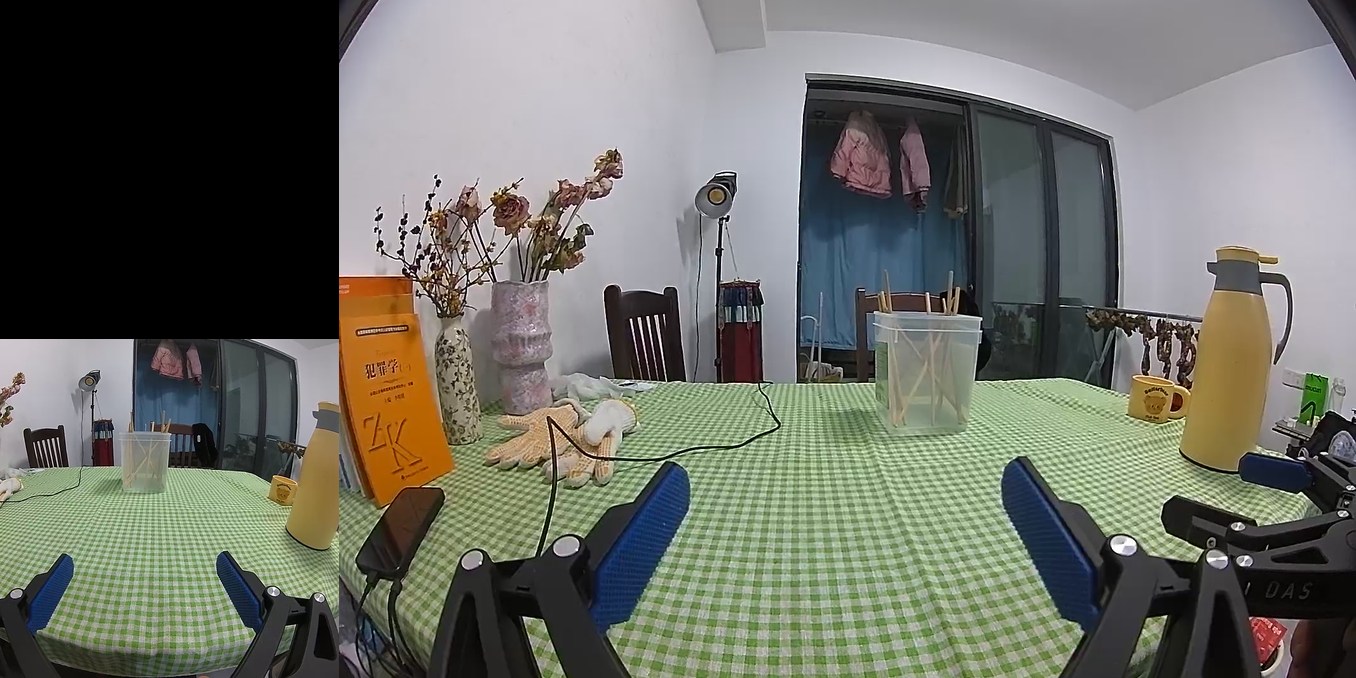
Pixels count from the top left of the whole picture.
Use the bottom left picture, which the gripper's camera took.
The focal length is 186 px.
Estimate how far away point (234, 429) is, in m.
2.077
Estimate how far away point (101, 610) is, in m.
0.190
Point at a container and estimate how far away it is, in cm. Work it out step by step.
Position in the image: (145, 462)
Edges: (121, 462), (168, 462)
Size in the image = 168 − 121 = 47 px
Physical size ≈ 13.3 cm
Distance = focal length × physical size ÷ size in the image = 186 × 13.3 ÷ 47 = 52.6 cm
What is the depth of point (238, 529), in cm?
36.0
